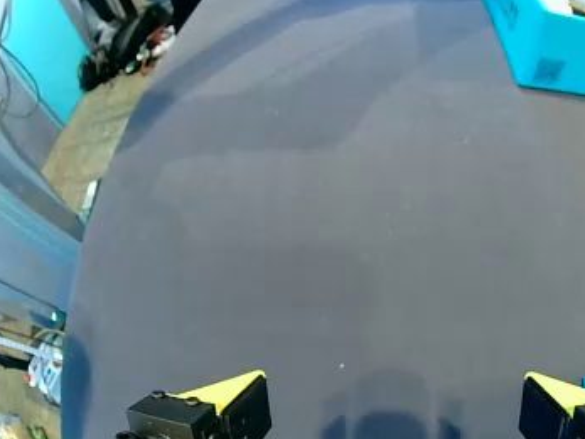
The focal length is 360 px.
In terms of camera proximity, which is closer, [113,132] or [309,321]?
[309,321]

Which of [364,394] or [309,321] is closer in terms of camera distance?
[364,394]

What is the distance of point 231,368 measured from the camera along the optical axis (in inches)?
13.38

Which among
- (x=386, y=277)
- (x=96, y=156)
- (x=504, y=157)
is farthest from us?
(x=96, y=156)

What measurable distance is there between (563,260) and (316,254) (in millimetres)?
271

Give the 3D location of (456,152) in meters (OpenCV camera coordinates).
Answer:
(0.191, -0.083, 0.387)

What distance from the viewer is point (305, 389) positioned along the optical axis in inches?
12.27

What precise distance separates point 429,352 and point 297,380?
130 mm

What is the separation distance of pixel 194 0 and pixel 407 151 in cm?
160.0

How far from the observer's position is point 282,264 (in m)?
0.377

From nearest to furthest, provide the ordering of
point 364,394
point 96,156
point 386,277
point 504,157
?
point 364,394, point 386,277, point 504,157, point 96,156

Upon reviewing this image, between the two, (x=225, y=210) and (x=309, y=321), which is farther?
(x=225, y=210)

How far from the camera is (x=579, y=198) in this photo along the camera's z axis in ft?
1.045

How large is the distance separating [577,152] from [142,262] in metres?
0.581

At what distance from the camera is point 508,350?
0.274 metres

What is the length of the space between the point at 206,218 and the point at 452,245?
28.8cm

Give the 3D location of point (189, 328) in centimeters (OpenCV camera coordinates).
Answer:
(-11.9, 11.5, 37.2)

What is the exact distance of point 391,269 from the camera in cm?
34.3

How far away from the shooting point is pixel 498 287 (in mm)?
304

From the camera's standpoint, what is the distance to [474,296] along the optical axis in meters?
0.307

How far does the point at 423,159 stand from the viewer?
0.393m

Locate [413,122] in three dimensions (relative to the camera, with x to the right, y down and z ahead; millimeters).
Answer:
(149, -126, 423)

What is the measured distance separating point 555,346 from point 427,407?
14.4 centimetres
